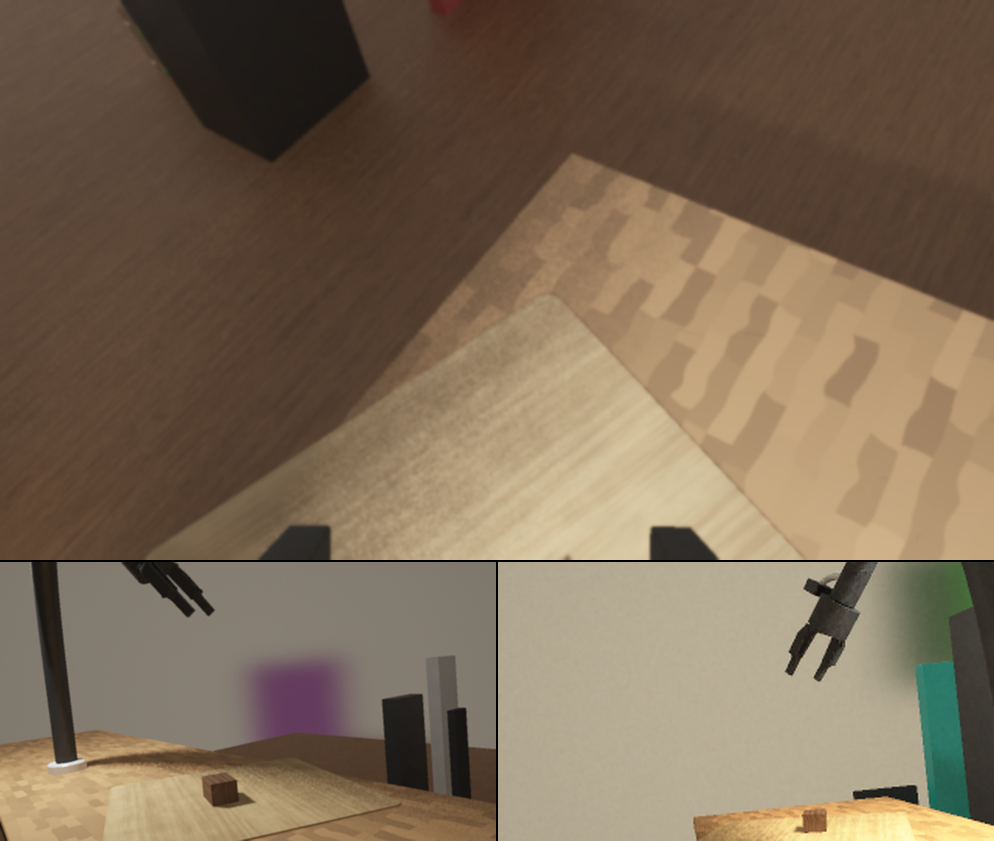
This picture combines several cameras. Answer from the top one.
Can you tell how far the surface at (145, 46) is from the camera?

Roughly 229 cm.

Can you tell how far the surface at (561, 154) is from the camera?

Roughly 187 cm.

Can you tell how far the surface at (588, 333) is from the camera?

Roughly 51 cm.

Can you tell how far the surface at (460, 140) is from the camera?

Roughly 197 cm.

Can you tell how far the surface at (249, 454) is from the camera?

Roughly 146 cm.

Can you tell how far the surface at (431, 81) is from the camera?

Roughly 215 cm.

